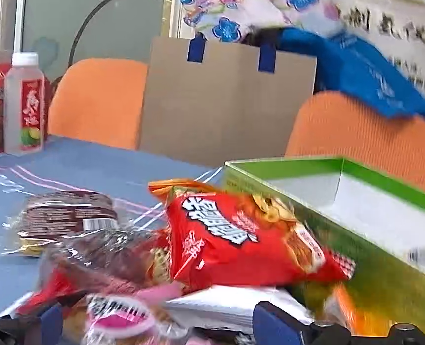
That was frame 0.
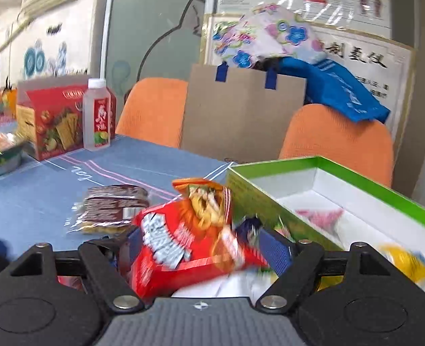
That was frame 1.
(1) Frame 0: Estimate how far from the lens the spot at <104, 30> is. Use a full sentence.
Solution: The spot at <104, 30> appears at a camera distance of 1.246 m.
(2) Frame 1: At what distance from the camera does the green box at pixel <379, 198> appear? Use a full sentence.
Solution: The distance between the lens and the green box at pixel <379, 198> is 0.327 m.
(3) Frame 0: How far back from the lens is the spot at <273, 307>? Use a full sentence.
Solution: In camera coordinates, the spot at <273, 307> has a depth of 0.120 m.
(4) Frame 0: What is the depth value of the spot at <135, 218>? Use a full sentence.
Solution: Looking through the camera, the spot at <135, 218> is about 0.366 m away.
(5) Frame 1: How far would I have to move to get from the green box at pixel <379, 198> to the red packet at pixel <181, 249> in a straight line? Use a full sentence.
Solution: The segment joining the green box at pixel <379, 198> and the red packet at pixel <181, 249> has a length of 0.317 m.
